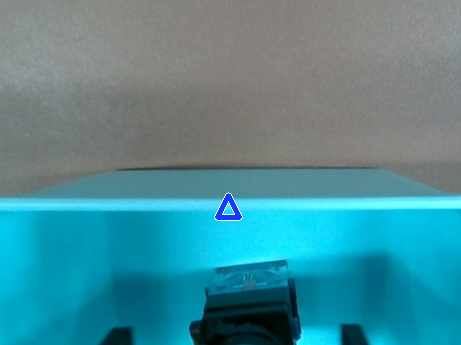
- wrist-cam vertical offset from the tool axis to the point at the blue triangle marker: Up: 5.9 cm
